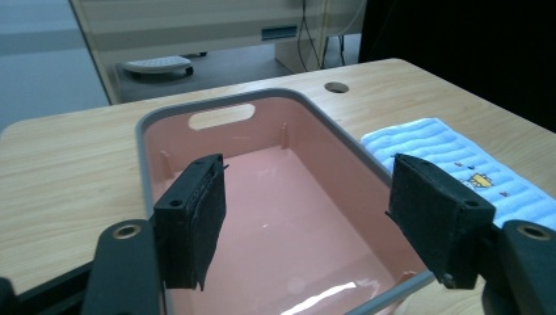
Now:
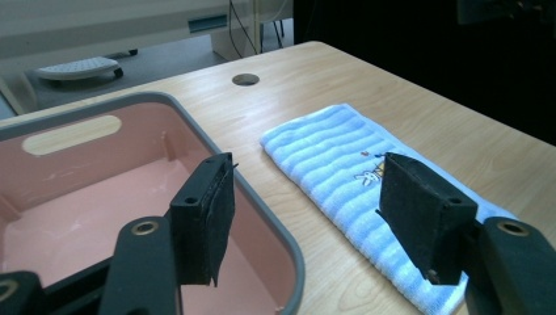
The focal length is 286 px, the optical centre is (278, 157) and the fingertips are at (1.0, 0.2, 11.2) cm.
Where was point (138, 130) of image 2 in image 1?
[265, 119]
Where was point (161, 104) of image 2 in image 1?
[291, 99]
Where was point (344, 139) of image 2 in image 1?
[437, 149]
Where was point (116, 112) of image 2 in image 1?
[254, 102]
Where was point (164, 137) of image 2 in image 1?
[284, 127]
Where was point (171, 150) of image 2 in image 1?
[286, 139]
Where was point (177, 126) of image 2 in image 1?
[301, 120]
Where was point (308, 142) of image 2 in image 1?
[404, 148]
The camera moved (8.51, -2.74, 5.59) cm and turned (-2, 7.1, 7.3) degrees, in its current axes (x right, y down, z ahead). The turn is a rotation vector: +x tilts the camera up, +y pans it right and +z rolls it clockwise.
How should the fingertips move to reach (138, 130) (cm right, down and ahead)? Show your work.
In image 1: (265, 119)
Lens distortion: small
With the camera's turn undone = (265, 119) rotated by (2, -7.1, -7.3) degrees = (224, 112)
Parallax in x = 224 − 138 = 86 px
Pixels from centre = 224 − 278 = -54 px
Depth = (focal length × move right − pixels from centre × move ahead) / parallax = (286 × 8.51 − (-54) × 5.59) / 86 = (2433.86 − (-301.86)) / 86 = 2735.72 / 86 = 31.8 cm
Right of the camera = (x − centre x) × depth / focal length = (138 − 278) × 31.8 / 286 = -15.6 cm
Down from the camera = (y − centre y) × depth / focal length = (130 − 157) × 31.8 / 286 = -3.0 cm
From the fingertips = (right, down, depth) − fingertips = (-15.6, -3.0, 31.8) − (1.0, 0.2, 11.2) = (-16.6, -3.2, 20.6) cm
Would the fingertips close on that exact spot? no
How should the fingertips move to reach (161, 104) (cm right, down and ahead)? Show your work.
In image 1: (291, 99)
Lens distortion: small
With the camera's turn undone = (291, 99) rotated by (2, -7.1, -7.3) degrees = (247, 89)
Parallax in x = 247 − 161 = 86 px
Pixels from centre = 247 − 278 = -31 px
Depth = (focal length × move right − pixels from centre × move ahead) / parallax = (286 × 8.51 − (-31) × 5.59) / 86 = (2433.86 − (-173.29)) / 86 = 2607.15 / 86 = 30.3 cm
Right of the camera = (x − centre x) × depth / focal length = (161 − 278) × 30.3 / 286 = -12.4 cm
Down from the camera = (y − centre y) × depth / focal length = (104 − 157) × 30.3 / 286 = -5.6 cm
From the fingertips = (right, down, depth) − fingertips = (-12.4, -5.6, 30.3) − (1.0, 0.2, 11.2) = (-13.4, -5.8, 19.1) cm
Would the fingertips close on that exact spot? no
